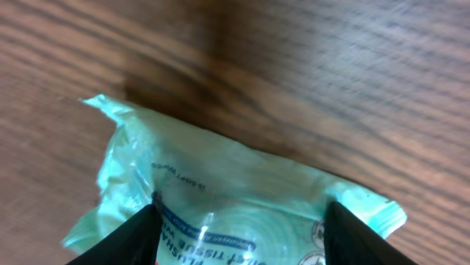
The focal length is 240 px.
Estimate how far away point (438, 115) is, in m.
0.091
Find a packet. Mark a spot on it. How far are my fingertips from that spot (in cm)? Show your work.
Where the fingertips would meet: pixel (233, 217), depth ≈ 9.5 cm
Packet: pixel (247, 199), depth ≈ 9.4 cm
Forward = object depth − fingertip depth = 9.4 − 9.5 = -0.1 cm
Right of the fingertips ≈ 0.5 cm
Down from the fingertips ≈ -0.8 cm
Straight-line distance = √(forward² + right² + down²) = √((-0.1)² + 0.5² + (-0.8)²) = 0.9 cm
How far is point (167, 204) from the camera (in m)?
0.093
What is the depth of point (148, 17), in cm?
9.0
